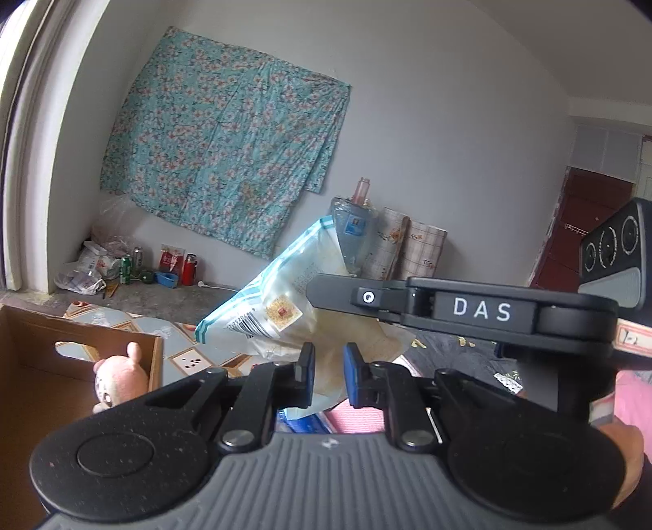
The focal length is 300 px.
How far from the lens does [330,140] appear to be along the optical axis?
67.17 inches

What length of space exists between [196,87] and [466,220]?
2052 millimetres

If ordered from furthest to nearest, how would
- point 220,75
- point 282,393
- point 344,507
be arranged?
point 220,75 → point 282,393 → point 344,507

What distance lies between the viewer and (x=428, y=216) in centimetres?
202.0

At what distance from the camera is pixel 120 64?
109.6cm

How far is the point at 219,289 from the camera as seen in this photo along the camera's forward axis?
6.044ft

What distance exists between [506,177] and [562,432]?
2.600 meters

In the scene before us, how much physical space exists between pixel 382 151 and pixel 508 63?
149.1 cm

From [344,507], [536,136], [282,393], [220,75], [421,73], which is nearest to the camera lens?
[344,507]

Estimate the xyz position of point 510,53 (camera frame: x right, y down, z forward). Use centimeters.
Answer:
(151.0, -188.2, 168.2)

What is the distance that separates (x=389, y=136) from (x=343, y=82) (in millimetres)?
455

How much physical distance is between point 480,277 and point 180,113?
2486mm

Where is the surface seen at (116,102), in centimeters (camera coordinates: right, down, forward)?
(-130.2, -107.0, 127.5)

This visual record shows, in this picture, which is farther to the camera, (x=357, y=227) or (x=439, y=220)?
(x=439, y=220)

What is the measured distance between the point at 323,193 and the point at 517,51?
86.29 inches

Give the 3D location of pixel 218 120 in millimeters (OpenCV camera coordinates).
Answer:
(-645, -906, 1502)

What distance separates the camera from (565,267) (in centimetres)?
218.4

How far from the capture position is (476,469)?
0.046m

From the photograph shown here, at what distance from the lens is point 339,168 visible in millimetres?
1778

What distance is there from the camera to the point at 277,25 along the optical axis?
1354 mm

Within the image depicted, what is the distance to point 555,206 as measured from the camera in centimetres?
234.0

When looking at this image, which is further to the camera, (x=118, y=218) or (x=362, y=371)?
(x=118, y=218)

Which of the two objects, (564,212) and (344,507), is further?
(564,212)
